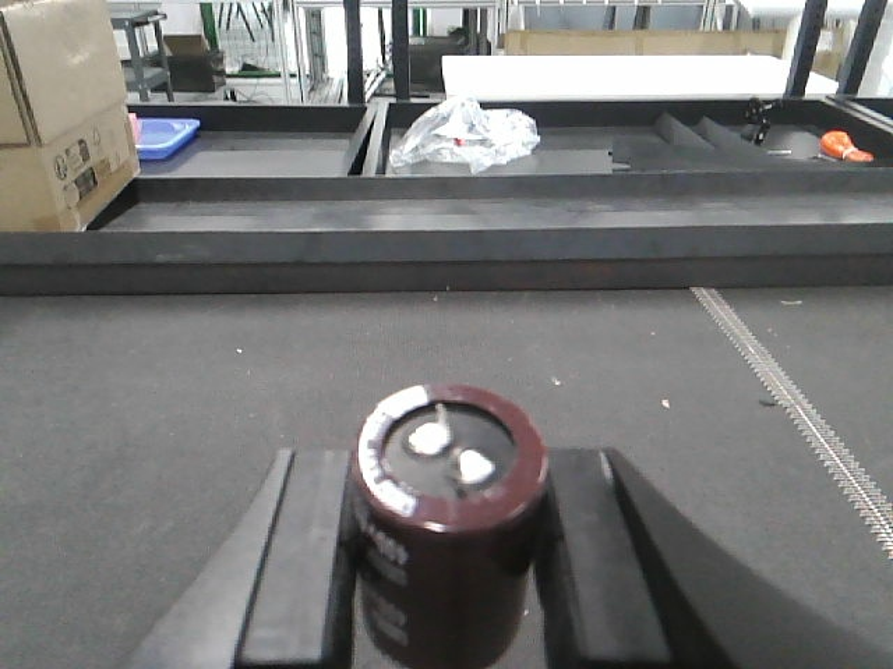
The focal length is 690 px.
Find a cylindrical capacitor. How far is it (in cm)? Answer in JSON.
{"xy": [448, 473], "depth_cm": 10.1}
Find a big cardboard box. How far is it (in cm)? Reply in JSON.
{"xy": [66, 138], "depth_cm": 78.3}
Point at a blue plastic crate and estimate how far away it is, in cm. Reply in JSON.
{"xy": [162, 135], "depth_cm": 159.0}
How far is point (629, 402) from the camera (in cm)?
60.9
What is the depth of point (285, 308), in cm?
74.8
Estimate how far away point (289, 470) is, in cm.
10.7
